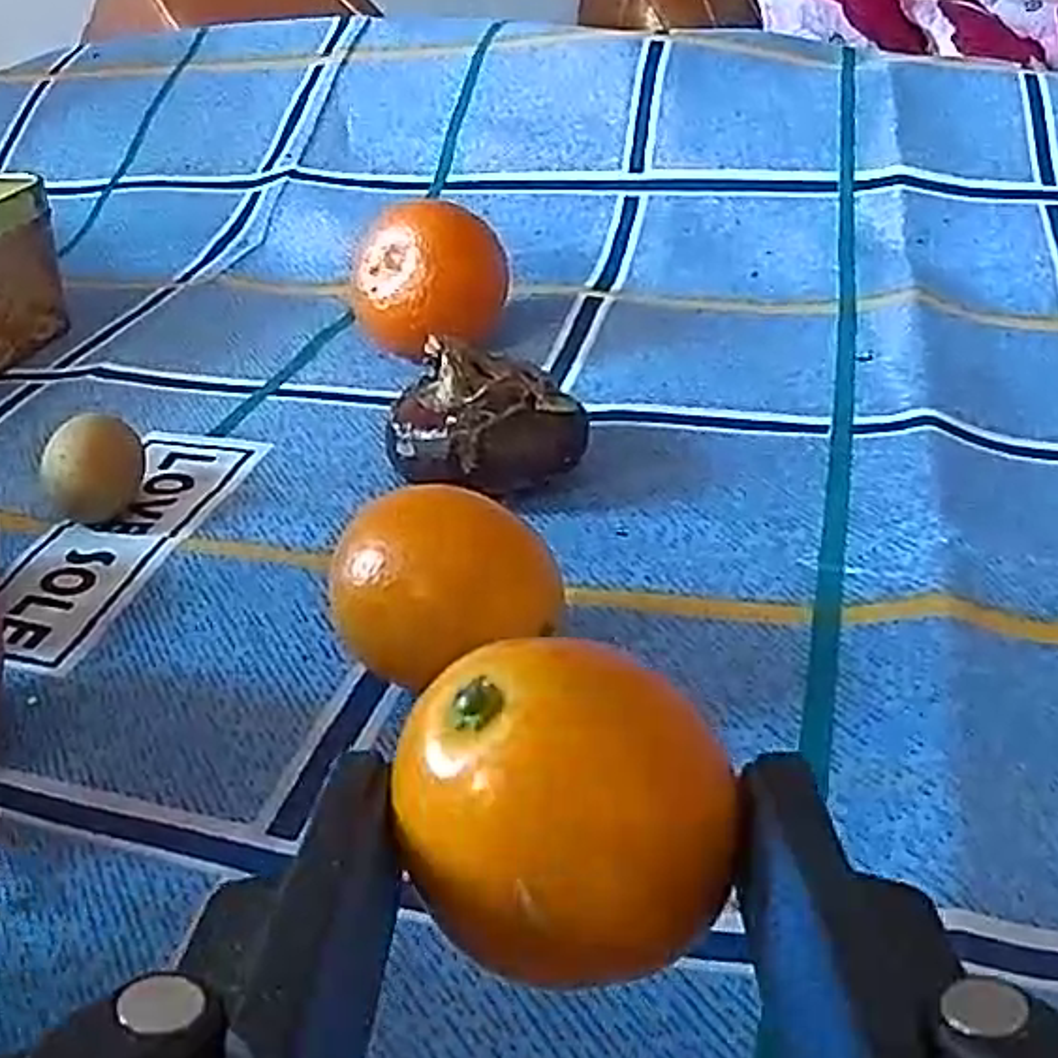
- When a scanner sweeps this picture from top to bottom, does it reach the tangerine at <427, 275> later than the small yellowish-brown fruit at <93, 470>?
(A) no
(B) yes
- A
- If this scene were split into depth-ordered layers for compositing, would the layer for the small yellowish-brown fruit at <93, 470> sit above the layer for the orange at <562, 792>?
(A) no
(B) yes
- A
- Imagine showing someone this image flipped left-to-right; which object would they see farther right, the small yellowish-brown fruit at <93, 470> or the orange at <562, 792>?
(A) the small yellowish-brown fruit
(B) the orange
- A
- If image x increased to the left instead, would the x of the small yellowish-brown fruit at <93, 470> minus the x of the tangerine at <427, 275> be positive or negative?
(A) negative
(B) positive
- B
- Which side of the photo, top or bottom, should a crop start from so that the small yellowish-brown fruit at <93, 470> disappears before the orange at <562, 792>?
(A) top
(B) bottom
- A
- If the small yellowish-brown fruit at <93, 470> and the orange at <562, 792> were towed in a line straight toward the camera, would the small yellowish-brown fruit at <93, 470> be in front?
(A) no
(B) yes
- A
